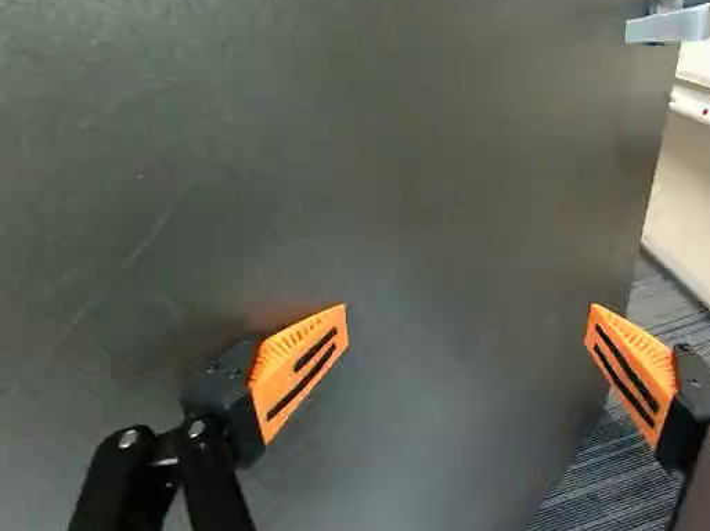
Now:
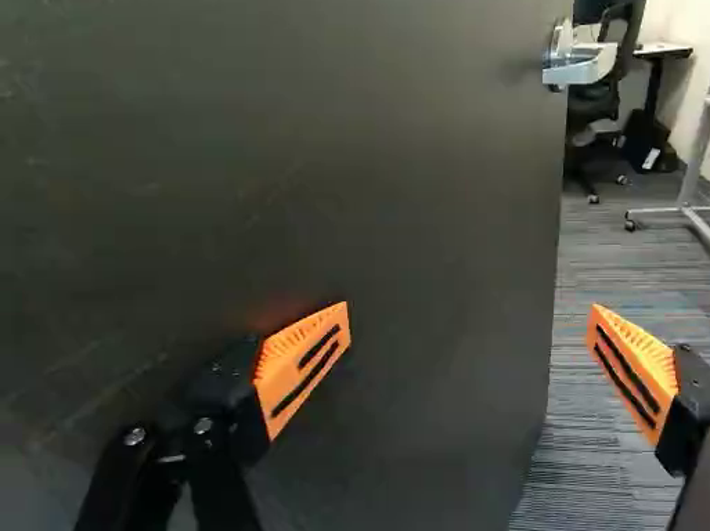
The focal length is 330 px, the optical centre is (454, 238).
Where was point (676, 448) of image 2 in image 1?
on the gripper
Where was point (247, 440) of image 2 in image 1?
on the gripper
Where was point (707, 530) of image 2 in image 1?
on the gripper
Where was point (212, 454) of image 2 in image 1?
on the gripper
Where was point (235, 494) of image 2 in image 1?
on the gripper
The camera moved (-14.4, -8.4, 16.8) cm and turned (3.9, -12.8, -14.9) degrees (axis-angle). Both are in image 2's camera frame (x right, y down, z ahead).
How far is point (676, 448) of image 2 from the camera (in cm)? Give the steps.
Match in image 1: it moves with the camera, so can't triangulate
Depth ≈ 11.0 cm
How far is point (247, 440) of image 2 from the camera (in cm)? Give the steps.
Match in image 1: it moves with the camera, so can't triangulate
Depth ≈ 11.1 cm
